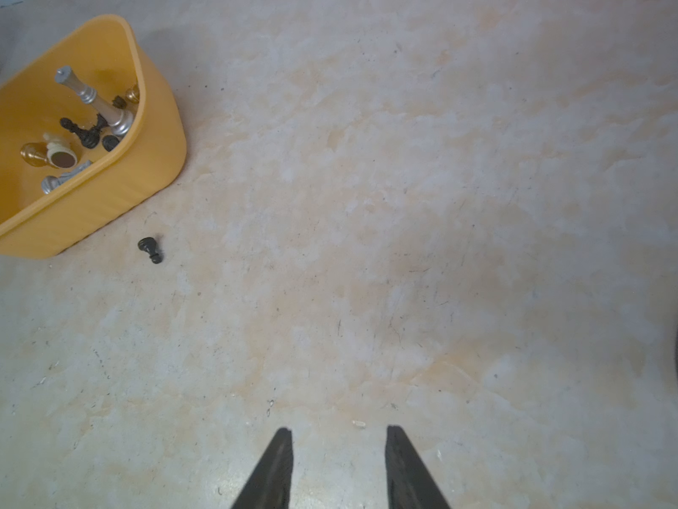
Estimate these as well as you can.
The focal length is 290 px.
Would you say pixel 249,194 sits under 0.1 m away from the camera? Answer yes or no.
no

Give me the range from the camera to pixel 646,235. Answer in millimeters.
187 mm

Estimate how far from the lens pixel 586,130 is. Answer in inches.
8.3 in

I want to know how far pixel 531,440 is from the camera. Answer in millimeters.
176 mm

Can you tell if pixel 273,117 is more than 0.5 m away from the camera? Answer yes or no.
no

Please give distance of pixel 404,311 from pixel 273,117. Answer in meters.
0.214 m

